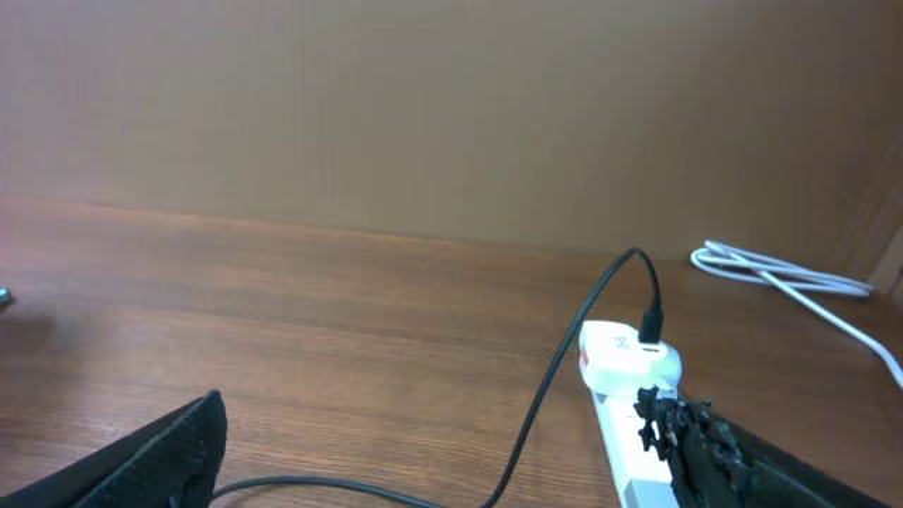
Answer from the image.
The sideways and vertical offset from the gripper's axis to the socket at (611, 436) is 115 millimeters to the right and 180 millimeters down.
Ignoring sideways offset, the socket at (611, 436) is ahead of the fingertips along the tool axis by 167 millimeters.
